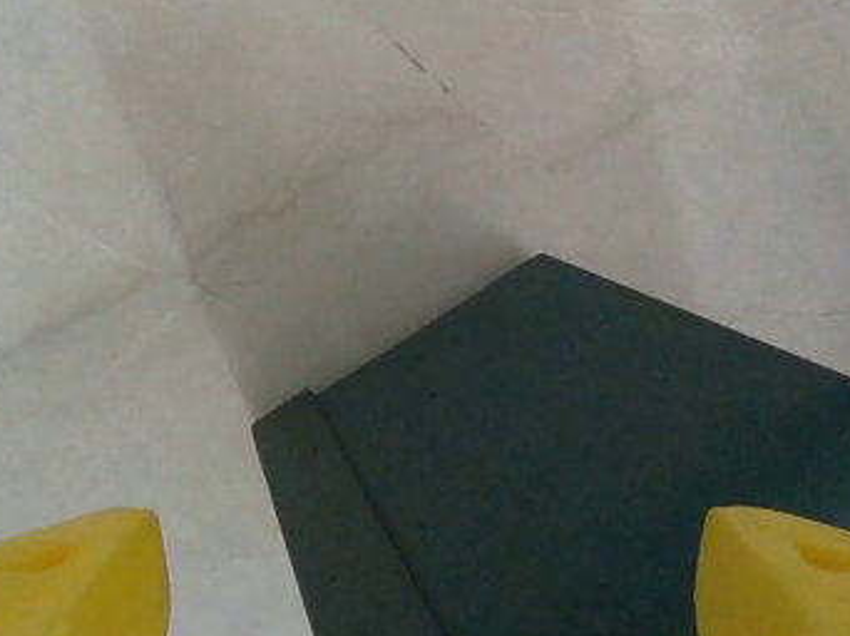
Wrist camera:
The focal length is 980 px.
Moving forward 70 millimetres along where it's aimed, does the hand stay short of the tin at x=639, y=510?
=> no
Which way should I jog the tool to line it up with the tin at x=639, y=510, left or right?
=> right
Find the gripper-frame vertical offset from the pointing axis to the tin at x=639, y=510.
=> 21 millimetres down
